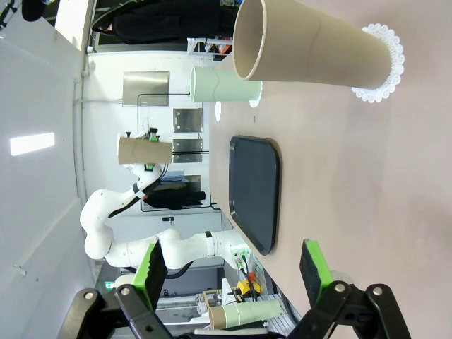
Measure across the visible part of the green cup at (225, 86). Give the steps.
True span ≈ 7.0 cm
Edges: (225, 70), (225, 100)
Span in pixels = 100 - 70 = 30 px
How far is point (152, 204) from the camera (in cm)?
429.1
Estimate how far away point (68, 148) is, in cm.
322.4
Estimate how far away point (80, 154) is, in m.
3.600
